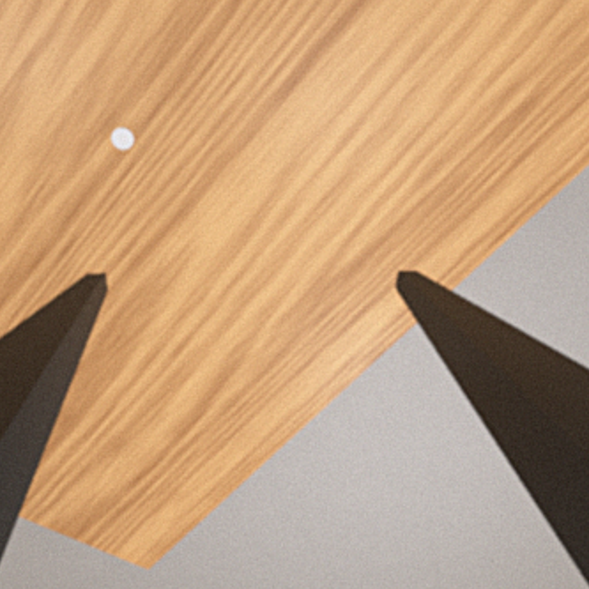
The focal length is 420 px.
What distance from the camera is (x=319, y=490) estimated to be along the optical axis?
1.807 metres

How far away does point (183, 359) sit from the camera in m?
0.475

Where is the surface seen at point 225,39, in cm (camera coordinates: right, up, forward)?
(-5.6, 21.3, 31.5)

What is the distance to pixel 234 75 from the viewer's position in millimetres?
332

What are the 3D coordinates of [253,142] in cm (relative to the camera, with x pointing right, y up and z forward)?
(-3.7, 14.1, 36.6)

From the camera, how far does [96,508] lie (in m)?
0.568

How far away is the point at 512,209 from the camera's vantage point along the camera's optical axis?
46.2cm

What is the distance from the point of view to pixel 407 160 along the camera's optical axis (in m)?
0.408

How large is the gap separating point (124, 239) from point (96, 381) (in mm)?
178

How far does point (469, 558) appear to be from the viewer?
2.214 m

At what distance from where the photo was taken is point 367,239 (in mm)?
445
